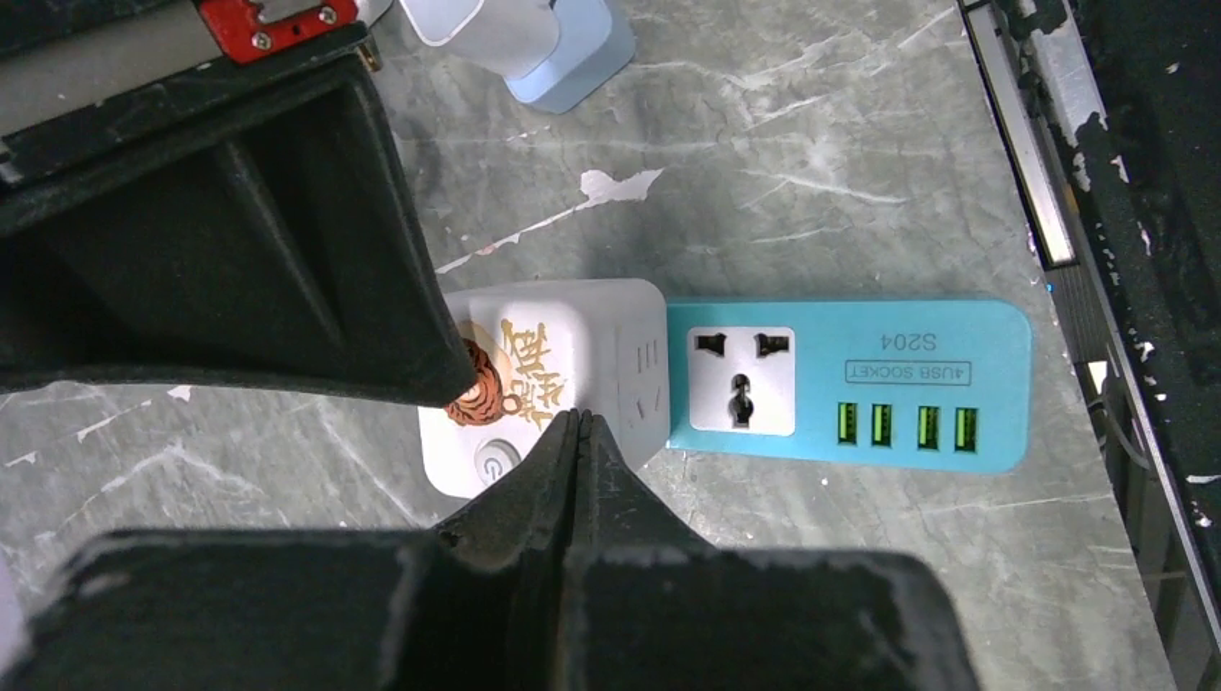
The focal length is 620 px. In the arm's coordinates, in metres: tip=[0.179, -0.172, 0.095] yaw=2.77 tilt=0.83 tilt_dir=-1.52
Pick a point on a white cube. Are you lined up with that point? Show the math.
White cube: pixel (570, 346)
Where the gripper would land, going straight down: (632, 396)
Offset right in the image ≈ -0.004 m
Offset up in the image ≈ 0.018 m
Image right, in the arm's axes = (cos(yaw), sin(yaw)) = (cos(2.77), sin(2.77)) = (-0.932, 0.363)
Image up, in the arm's axes = (-sin(yaw), cos(yaw)) = (-0.363, -0.932)
Move = offset right * image right + offset up * image up = -0.004 * (-0.932, 0.363) + 0.018 * (-0.363, -0.932) = (-0.003, -0.018) m
New position = tip + move = (0.179, -0.172) + (-0.003, -0.018) = (0.176, -0.190) m
Length of the move = sqrt((-0.003)^2 + (-0.018)^2) = 0.018 m
Lined up (within 0.02 m)? 0.018 < 0.02, so yes
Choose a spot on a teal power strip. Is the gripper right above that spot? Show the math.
Teal power strip: pixel (863, 387)
Where the gripper would land, going straight down: (632, 396)
Offset right in the image ≈ 0.060 m
Offset up in the image ≈ 0.002 m
Image right, in the arm's axes = (cos(yaw), sin(yaw)) = (cos(2.77), sin(2.77)) = (-0.932, 0.363)
Image up, in the arm's axes = (-sin(yaw), cos(yaw)) = (-0.363, -0.932)
Move = offset right * image right + offset up * image up = 0.060 * (-0.932, 0.363) + 0.002 * (-0.363, -0.932) = (-0.057, 0.020) m
New position = tip + move = (0.179, -0.172) + (-0.057, 0.020) = (0.122, -0.152) m
Length of the move = sqrt((-0.057)^2 + 0.020^2) = 0.060 m
Lined up (within 0.02 m)? 0.060 >= 0.02, so no
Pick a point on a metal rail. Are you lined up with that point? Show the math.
Metal rail: pixel (1037, 159)
Where the gripper would land, going straight down: (632, 396)
Offset right in the image ≈ 0.103 m
Offset up in the image ≈ 0.070 m
Image right, in the arm's axes = (cos(yaw), sin(yaw)) = (cos(2.77), sin(2.77)) = (-0.932, 0.363)
Image up, in the arm's axes = (-sin(yaw), cos(yaw)) = (-0.363, -0.932)
Move = offset right * image right + offset up * image up = 0.103 * (-0.932, 0.363) + 0.070 * (-0.363, -0.932) = (-0.121, -0.028) m
New position = tip + move = (0.179, -0.172) + (-0.121, -0.028) = (0.058, -0.200) m
Length of the move = sqrt((-0.121)^2 + (-0.028)^2) = 0.124 m
Lined up (within 0.02 m)? 0.124 >= 0.02, so no
